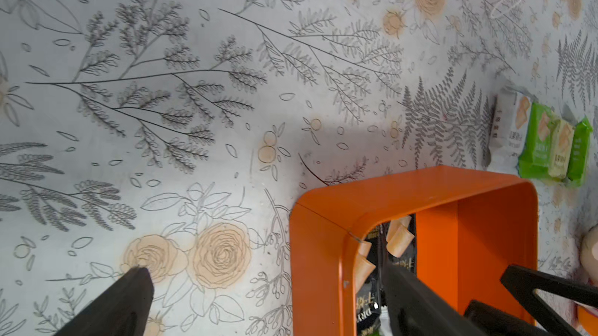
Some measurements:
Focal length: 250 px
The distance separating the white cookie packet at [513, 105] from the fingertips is 30.5 cm.
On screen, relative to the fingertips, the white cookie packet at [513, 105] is higher.
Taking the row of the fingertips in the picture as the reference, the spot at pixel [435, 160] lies above it.
